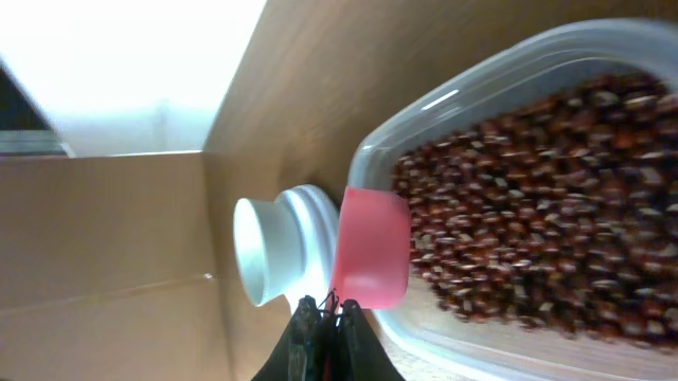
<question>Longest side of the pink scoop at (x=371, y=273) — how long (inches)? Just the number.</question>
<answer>1.5</answer>
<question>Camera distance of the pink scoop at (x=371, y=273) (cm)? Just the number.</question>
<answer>10.8</answer>
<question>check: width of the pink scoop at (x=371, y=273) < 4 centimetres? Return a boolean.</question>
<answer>true</answer>
